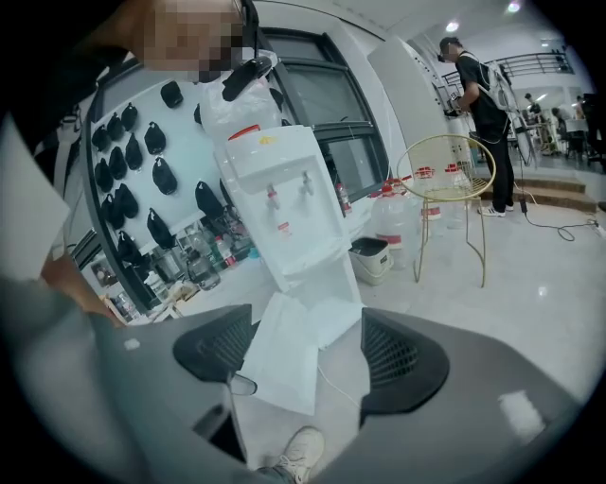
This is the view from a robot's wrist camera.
### Can you tell how far point [395, 198] is from the camera?
A: 0.71 m
B: 1.06 m
A: 0.71 m

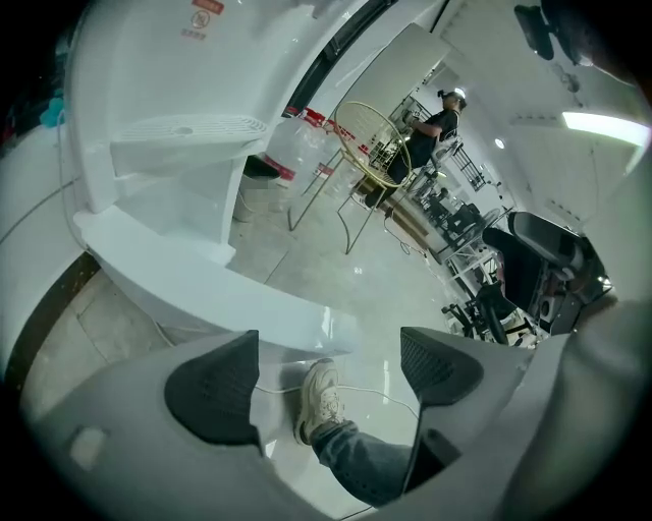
### Can you tell how far point [332, 206] is from the camera?
A: 0.39 m
B: 0.70 m
C: 1.24 m
D: 0.22 m
C: 1.24 m

